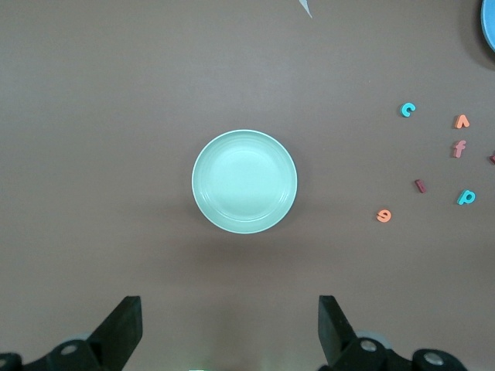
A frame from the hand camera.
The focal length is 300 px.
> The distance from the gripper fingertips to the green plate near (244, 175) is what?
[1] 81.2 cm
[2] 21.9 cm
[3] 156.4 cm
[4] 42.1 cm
4
